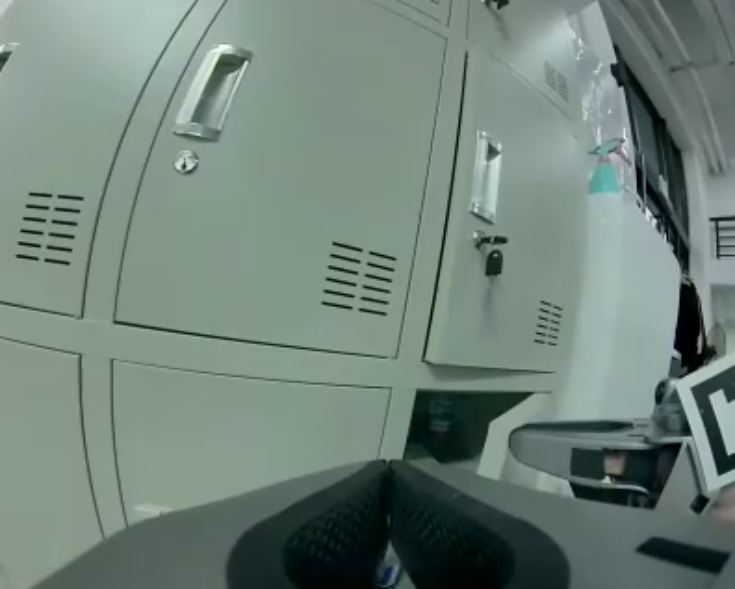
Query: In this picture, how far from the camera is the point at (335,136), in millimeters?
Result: approx. 261 mm
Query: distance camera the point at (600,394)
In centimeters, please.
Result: approx. 36.1 cm
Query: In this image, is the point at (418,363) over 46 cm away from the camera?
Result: no
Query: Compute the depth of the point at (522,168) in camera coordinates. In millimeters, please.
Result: approx. 338 mm
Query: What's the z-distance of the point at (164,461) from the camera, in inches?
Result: approx. 8.0 in
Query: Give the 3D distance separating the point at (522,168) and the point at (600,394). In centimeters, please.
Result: approx. 38.1 cm
